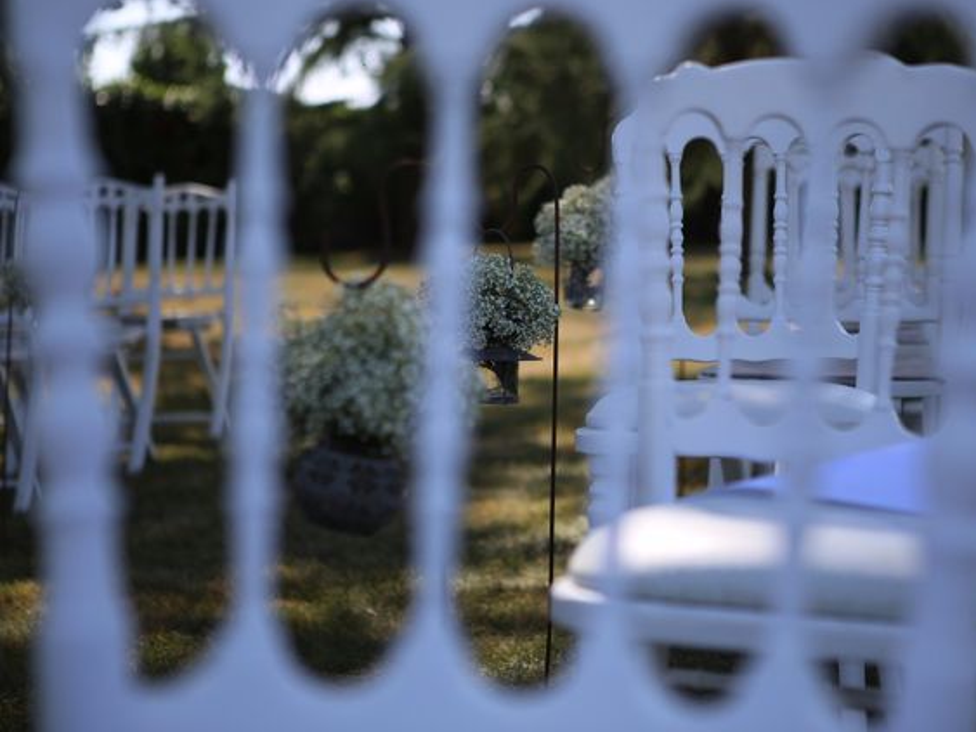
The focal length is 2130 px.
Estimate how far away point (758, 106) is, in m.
2.301
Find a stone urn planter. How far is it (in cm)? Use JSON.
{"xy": [349, 488], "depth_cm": 297.5}
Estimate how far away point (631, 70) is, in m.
1.787
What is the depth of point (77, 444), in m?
1.817
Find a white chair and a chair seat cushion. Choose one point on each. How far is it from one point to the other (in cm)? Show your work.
White chair: at (834, 545), depth ≈ 203.0 cm
Chair seat cushion: at (829, 555), depth ≈ 201.5 cm
Difference in the image plane ≈ 1.1 cm
Depth difference = 203.0 - 201.5 = 1.5 cm
Straight-line distance = sqrt(difference in the image plane^2 + depth difference^2) = sqrt(1.1^2 + 1.5^2) = 1.9 cm
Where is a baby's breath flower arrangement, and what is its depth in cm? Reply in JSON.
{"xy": [356, 370], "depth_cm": 268.2}
